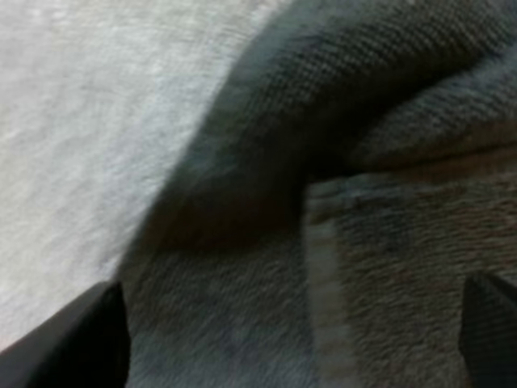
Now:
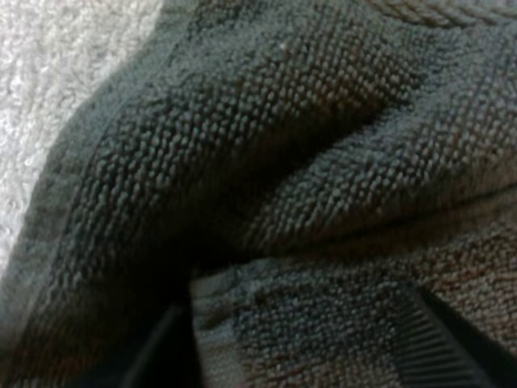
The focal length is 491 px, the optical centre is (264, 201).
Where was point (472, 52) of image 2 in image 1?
out of view
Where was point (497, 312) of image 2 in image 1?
out of view
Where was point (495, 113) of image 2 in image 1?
out of view
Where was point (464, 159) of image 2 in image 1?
out of view
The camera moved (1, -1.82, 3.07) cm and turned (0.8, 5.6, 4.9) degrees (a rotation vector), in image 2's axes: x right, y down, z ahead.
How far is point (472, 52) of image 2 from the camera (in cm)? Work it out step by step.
In image 1: out of view, so can't triangulate
Depth: about 11.3 cm
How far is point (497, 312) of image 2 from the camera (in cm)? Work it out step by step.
In image 1: out of view, so can't triangulate
Depth: about 11.7 cm
